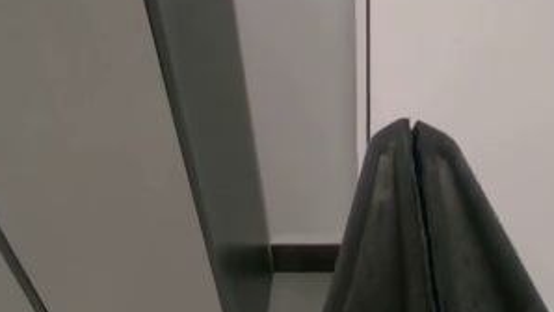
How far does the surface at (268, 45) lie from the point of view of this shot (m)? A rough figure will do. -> 0.93
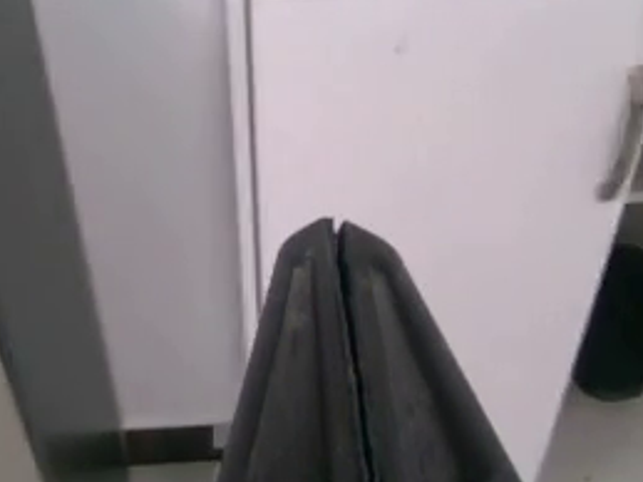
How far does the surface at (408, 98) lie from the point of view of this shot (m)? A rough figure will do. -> 0.51
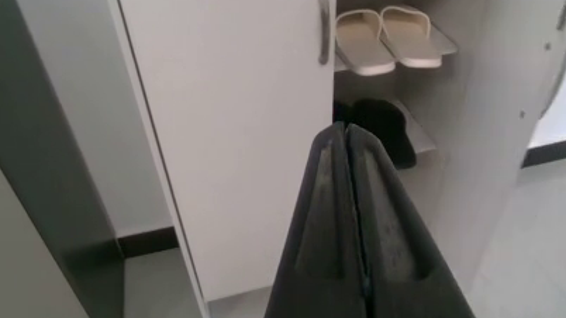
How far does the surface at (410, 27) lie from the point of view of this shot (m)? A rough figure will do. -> 0.77
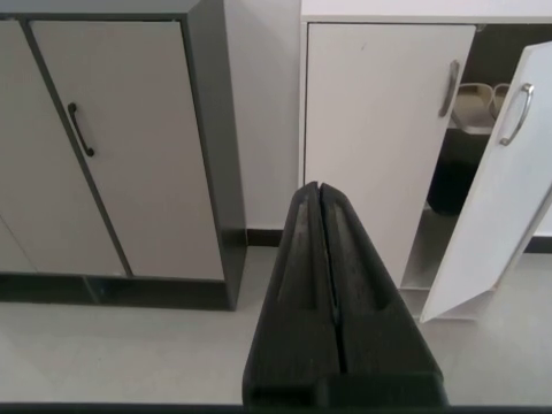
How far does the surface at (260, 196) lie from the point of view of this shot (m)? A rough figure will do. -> 1.19
